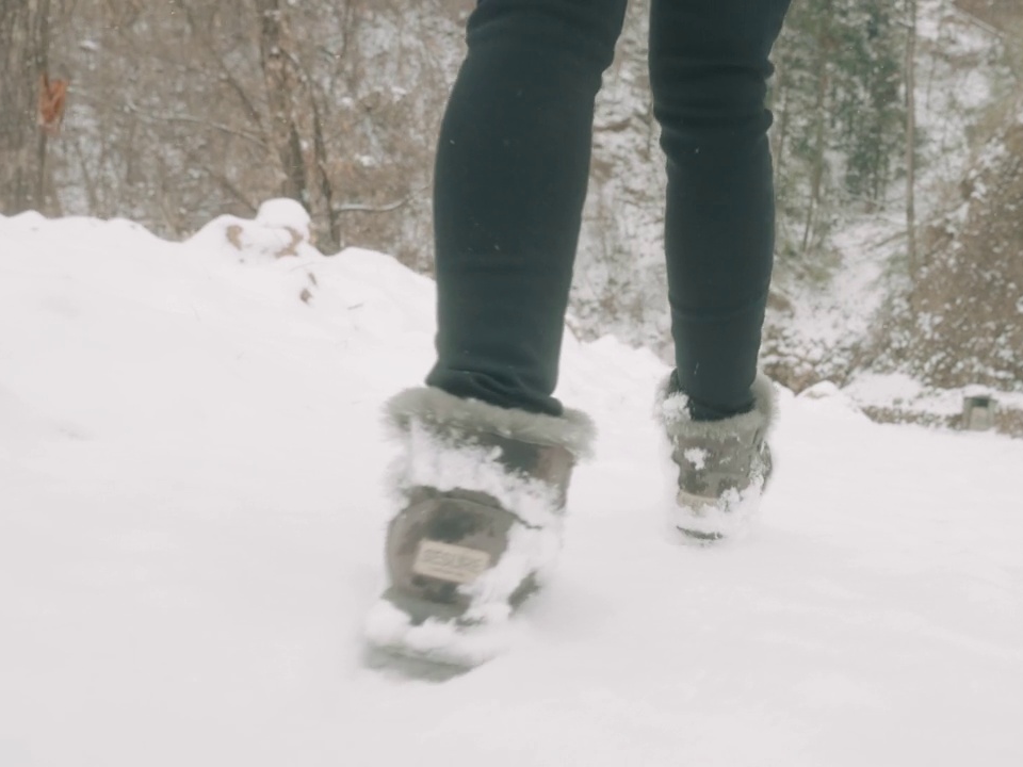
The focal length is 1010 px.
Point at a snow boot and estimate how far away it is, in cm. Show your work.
Pixel: (470, 522)
Edges: (426, 658), (508, 409)
Size in pixels = √((508 - 426)² + (658 - 409)²) = 262 px
Actual size ≈ 21.0 cm
Distance = focal length × actual size / size in pixels = 1010 × 21.0 / 262 = 81.0 cm
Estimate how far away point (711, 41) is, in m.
0.937
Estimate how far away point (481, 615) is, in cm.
79.4
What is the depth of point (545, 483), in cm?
83.5
